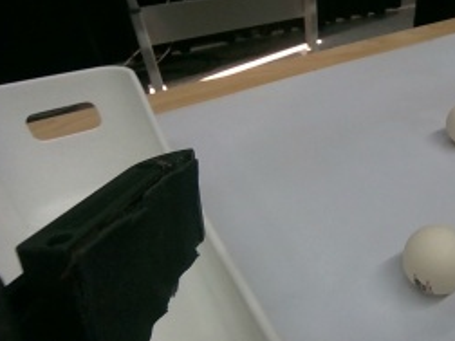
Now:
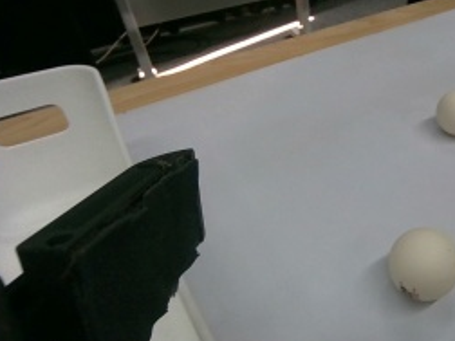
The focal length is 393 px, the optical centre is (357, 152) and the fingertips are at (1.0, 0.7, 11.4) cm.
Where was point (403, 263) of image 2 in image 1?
[416, 257]
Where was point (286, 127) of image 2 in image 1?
[300, 134]
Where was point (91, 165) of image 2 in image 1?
[124, 161]
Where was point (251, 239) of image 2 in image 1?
[266, 235]
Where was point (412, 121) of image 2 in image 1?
[423, 132]
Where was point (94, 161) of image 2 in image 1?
[128, 158]
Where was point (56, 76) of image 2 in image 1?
[92, 76]
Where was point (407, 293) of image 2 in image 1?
[420, 286]
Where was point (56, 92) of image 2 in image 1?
[92, 91]
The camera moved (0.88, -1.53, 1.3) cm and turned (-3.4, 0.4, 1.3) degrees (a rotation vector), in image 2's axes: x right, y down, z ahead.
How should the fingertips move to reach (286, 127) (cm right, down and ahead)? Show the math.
In image 1: (300, 134)
Lens distortion: small
Corrected for the turn = (300, 134) rotated by (3.4, -0.4, -1.3) degrees = (296, 112)
Disparity in y = 112 - 127 = -15 px
Pixels from centre = 112 - 152 = -40 px
Depth = (focal length * move down - pixels from centre * move ahead) / disparity = (393 * (-1.53) - (-40) * 1.3) / (-15) = (-601.29 - (-52)) / (-15) = -549.29 / (-15) = 36.6 cm
Right of the camera = (x - centre x) * depth / focal length = (286 - 357) * 36.6 / 393 = -6.6 cm
Down from the camera = (y - centre y) * depth / focal length = (127 - 152) * 36.6 / 393 = -2.3 cm
Offset = (right, down, depth) - fingertips = (-6.6, -2.3, 36.6) - (1.0, 0.7, 11.4) = (-7.6, -3.0, 25.2) cm
Between the fingers? no
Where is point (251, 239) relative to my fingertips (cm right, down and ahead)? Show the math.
In image 1: (266, 235)
Lens distortion: small
Corrected for the turn = (266, 235) rotated by (3.4, -0.4, -1.3) degrees = (266, 213)
Disparity in y = 213 - 239 = -26 px
Pixels from centre = 213 - 152 = 61 px
Depth = (focal length * move down - pixels from centre * move ahead) / disparity = (393 * (-1.53) - 61 * 1.3) / (-26) = (-601.29 - 79.3) / (-26) = -680.59 / (-26) = 26.2 cm
Right of the camera = (x - centre x) * depth / focal length = (251 - 357) * 26.2 / 393 = -7.1 cm
Down from the camera = (y - centre y) * depth / focal length = (239 - 152) * 26.2 / 393 = 5.8 cm
Offset = (right, down, depth) - fingertips = (-7.1, 5.8, 26.2) - (1.0, 0.7, 11.4) = (-8.1, 5.1, 14.8) cm
Between the fingers? no
